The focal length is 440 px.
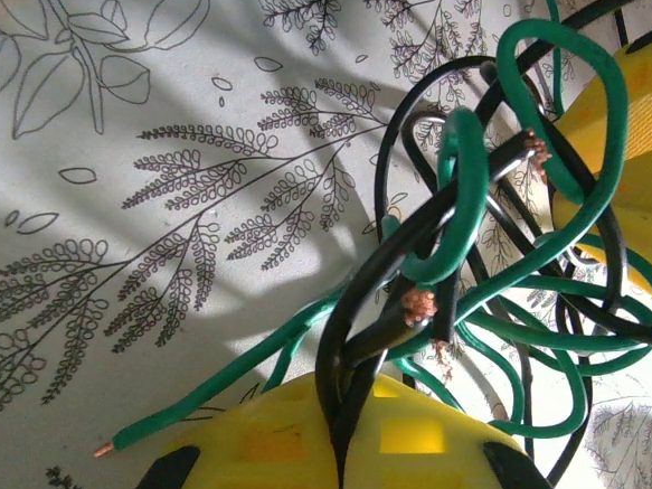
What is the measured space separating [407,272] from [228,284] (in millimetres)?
42

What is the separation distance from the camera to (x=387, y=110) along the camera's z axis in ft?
0.390

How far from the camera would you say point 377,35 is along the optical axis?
0.119 metres

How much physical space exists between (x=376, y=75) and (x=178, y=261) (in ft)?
0.240

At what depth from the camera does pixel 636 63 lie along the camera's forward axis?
11.0 centimetres

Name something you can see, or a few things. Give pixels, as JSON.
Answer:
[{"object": "black strand", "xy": [340, 348]}]

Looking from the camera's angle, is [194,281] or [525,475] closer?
[525,475]

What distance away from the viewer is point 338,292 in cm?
10.1

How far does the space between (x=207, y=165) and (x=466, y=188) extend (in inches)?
2.12

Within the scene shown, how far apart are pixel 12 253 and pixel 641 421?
0.784 ft

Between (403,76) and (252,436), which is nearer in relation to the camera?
(252,436)

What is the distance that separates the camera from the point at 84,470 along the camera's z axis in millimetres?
72

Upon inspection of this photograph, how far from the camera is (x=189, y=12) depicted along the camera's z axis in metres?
0.089

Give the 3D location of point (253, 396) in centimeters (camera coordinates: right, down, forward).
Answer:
(-1.5, 3.1, 9.0)

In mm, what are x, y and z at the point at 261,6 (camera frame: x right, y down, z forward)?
(-15, -55, 99)

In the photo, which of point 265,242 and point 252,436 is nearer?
point 252,436

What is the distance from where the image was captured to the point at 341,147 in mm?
109

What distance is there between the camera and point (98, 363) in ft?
0.246
